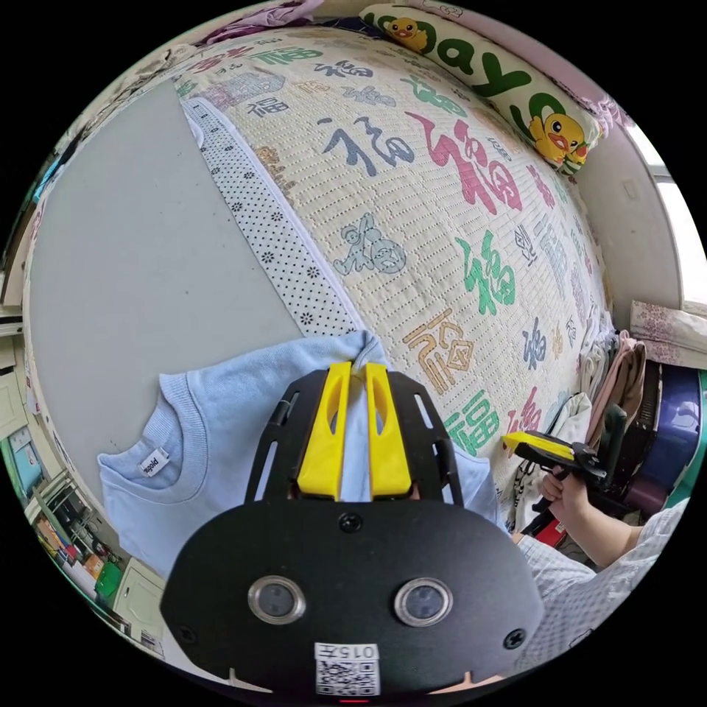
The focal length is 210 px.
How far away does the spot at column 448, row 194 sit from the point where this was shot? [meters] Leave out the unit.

0.23

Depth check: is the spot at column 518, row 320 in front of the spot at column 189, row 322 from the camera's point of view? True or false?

False

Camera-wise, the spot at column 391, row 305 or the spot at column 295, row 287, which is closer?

spot at column 295, row 287

